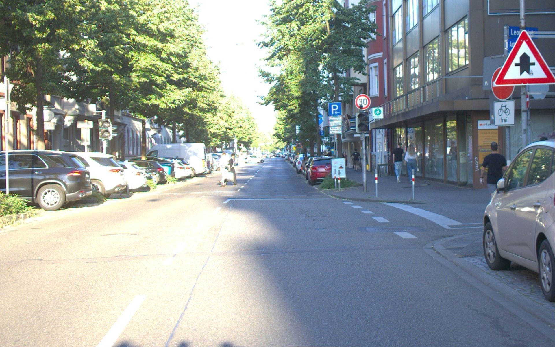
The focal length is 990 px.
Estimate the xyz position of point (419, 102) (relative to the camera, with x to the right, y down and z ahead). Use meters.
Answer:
(6.27, -2.92, 43.22)

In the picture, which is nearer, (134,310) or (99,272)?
(134,310)

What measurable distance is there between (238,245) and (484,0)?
833 inches

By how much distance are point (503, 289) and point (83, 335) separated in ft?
16.2

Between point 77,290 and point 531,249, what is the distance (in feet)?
16.4

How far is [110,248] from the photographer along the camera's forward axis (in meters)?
16.0

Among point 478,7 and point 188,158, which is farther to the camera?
point 188,158

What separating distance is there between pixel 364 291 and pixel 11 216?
45.5 ft

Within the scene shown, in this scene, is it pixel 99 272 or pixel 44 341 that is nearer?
pixel 44 341

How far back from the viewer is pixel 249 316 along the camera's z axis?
9.19 meters

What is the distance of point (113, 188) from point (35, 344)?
28240 millimetres

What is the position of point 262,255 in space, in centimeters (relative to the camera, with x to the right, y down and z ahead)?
(-19, 125, 1464)

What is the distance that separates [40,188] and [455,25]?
19.3 meters

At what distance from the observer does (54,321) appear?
9.01 metres

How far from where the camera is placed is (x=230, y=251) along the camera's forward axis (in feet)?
50.0

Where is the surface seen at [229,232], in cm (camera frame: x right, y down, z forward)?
(-88, 118, 1887)

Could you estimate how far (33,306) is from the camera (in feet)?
32.4

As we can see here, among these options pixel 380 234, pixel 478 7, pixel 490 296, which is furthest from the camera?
pixel 478 7

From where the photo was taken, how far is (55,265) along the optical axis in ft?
44.9

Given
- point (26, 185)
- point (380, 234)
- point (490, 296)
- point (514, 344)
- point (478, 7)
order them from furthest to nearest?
point (478, 7)
point (26, 185)
point (380, 234)
point (490, 296)
point (514, 344)

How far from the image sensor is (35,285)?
11409mm

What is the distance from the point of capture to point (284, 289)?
36.2 ft

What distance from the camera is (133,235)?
18.2m
